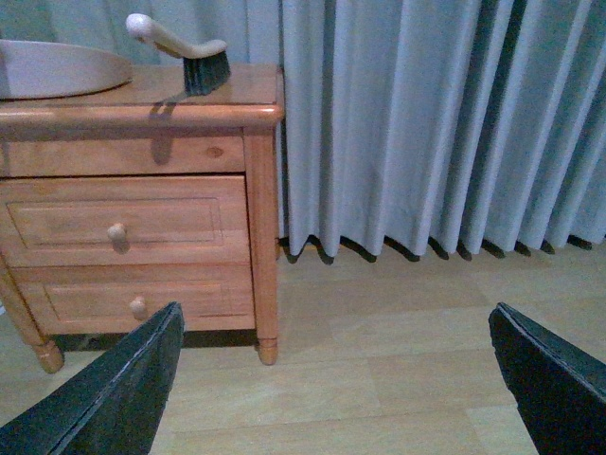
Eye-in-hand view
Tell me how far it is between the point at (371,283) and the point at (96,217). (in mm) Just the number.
663
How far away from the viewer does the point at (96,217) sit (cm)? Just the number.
53.9
